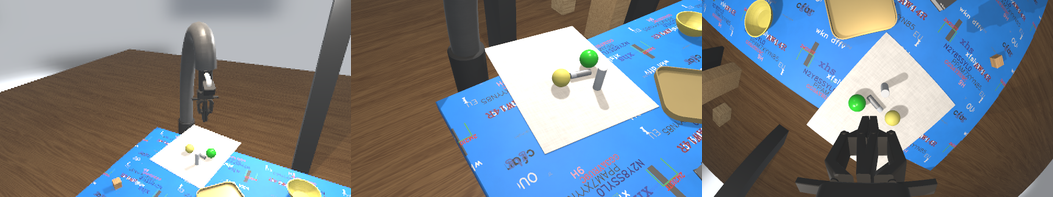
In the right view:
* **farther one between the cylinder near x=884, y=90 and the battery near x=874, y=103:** the battery
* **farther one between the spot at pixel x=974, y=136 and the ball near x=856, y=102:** the spot at pixel x=974, y=136
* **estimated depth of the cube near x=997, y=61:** 33.1 cm
